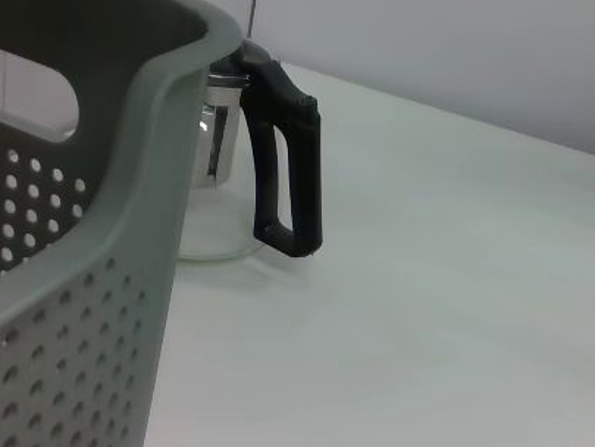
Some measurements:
The distance from the camera to the point at column 71, row 234 comes out to 212mm.
Seen from the camera, the point at column 535, row 250 lies at a depth of 615mm.
Between the point at column 152, row 183 and the point at column 392, row 6, the one that comes first in depth is the point at column 152, row 183.
Measured from the camera, the point at column 464, row 46 is 839mm away.
